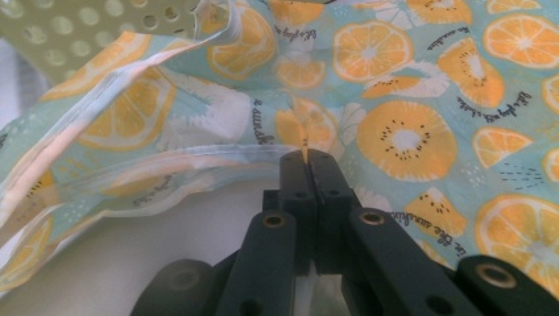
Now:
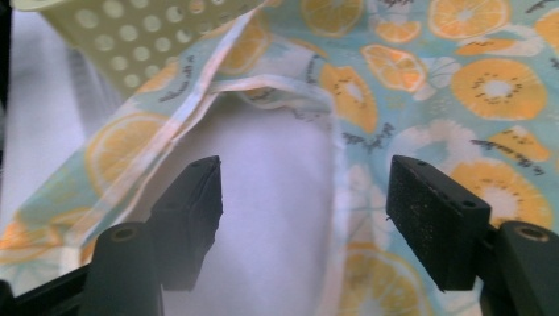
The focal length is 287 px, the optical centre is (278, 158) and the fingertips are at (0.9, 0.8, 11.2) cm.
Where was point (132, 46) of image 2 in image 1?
[69, 40]
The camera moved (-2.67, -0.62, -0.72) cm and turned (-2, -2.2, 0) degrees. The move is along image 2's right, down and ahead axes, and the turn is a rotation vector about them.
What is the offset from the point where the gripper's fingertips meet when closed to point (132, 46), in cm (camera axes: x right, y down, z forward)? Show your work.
Same point in image 1: (69, 40)
Lens distortion: small
With the camera's turn undone = (69, 40) rotated by (2, 2.2, 0) degrees = (82, 31)
Disparity in x = 82 - 132 = -50 px
Pixels from centre = 82 - 278 = -196 px
Depth = (focal length * move right - pixels from centre * move ahead) / disparity = (287 * (-2.67) - (-196) * (-0.72)) / (-50) = (-766.29 - 141.12) / (-50) = -907.41 / (-50) = 18.1 cm
Right of the camera = (x - centre x) * depth / focal length = (132 - 278) * 18.1 / 287 = -9.2 cm
Down from the camera = (y - centre y) * depth / focal length = (46 - 158) * 18.1 / 287 = -7.1 cm
From the fingertips = (right, down, depth) - fingertips = (-9.2, -7.1, 18.1) - (0.9, 0.8, 11.2) = (-10.1, -7.9, 6.9) cm
Would the fingertips close on that exact spot? no
